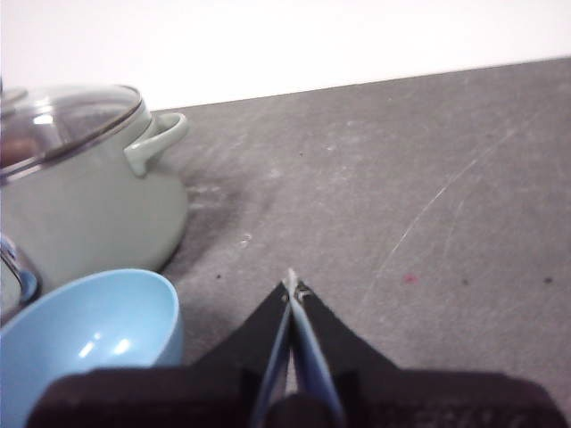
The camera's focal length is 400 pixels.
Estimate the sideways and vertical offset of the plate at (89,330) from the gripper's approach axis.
It's 14.3 cm to the left and 10.9 cm down.

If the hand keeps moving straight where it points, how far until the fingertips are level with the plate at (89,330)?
Looks like 12.2 cm.

